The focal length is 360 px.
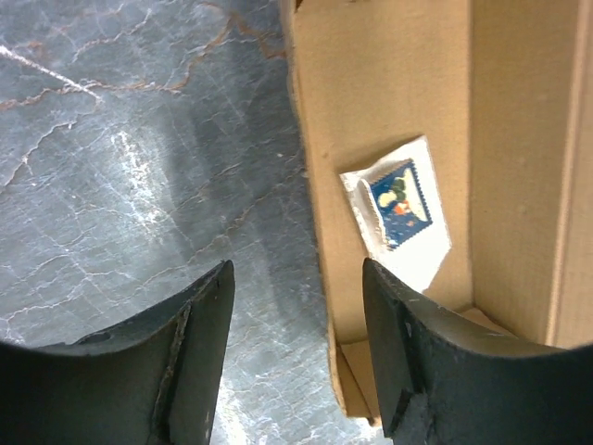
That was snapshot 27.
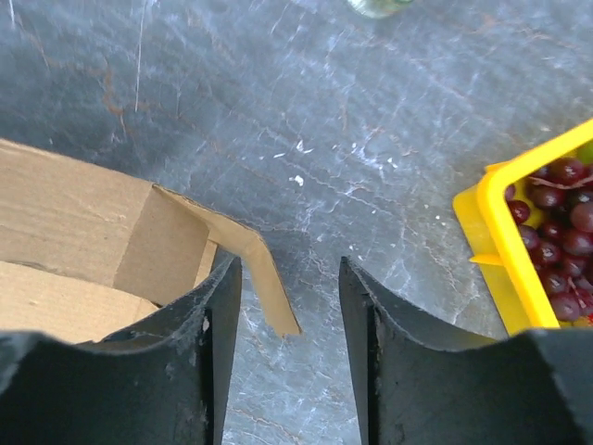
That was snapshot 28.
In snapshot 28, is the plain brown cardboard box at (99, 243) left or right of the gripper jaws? left
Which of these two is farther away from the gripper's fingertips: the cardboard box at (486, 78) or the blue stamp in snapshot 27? the cardboard box
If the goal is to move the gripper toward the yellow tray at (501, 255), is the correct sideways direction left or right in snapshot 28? right
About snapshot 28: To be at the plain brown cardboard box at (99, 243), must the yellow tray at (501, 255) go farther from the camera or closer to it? closer
